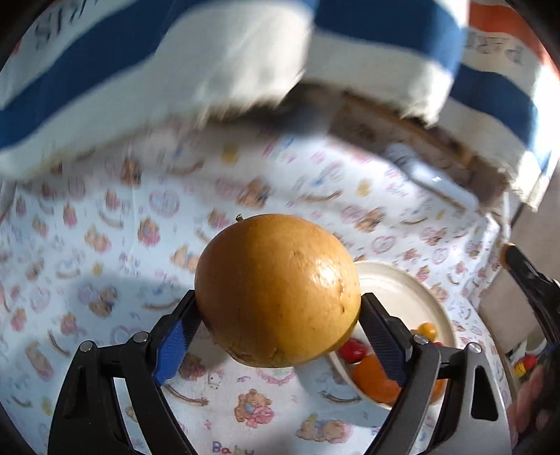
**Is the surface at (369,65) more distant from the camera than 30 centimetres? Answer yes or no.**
No.

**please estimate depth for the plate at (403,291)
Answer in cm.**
Approx. 25.0 centimetres.

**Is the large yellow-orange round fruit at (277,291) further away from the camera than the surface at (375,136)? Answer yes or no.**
No.

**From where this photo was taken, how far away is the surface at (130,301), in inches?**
Approx. 6.5 inches.

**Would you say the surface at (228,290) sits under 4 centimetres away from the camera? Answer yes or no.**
No.

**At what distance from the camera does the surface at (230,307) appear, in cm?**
Approx. 8.1 centimetres.

